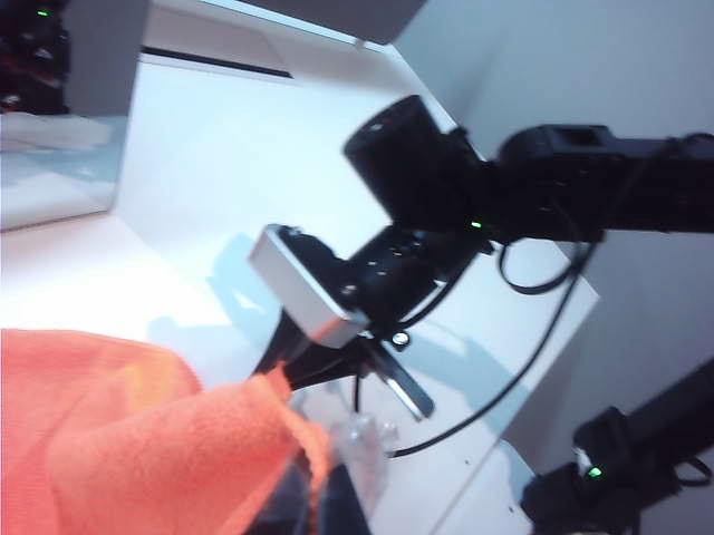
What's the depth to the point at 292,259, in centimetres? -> The depth is 25.7 cm.
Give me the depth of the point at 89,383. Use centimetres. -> Depth: 30.6 cm.
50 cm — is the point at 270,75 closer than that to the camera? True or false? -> False
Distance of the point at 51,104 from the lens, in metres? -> I'd say 0.309 m.
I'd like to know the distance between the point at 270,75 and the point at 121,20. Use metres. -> Estimated: 0.442 m.
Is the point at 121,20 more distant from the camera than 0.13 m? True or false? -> True
